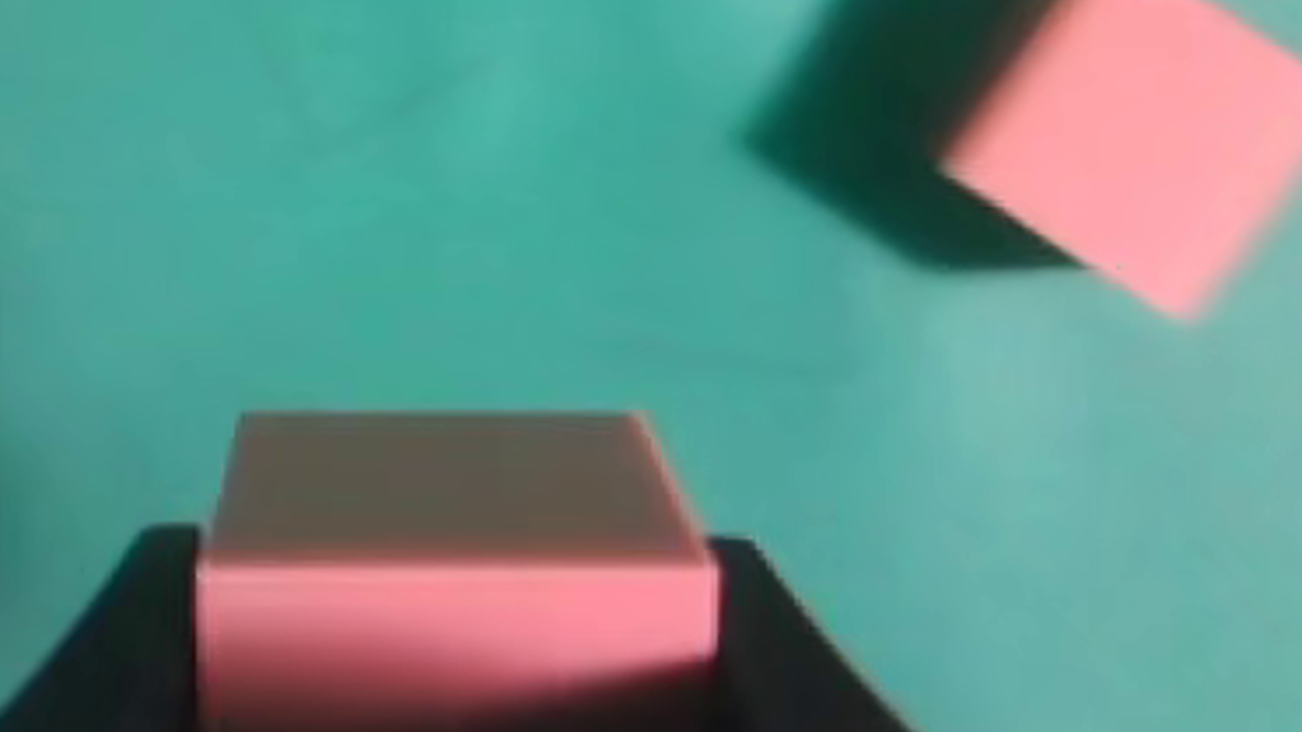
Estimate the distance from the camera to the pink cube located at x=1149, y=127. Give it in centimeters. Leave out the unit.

18.4

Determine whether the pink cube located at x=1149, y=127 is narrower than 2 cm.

no

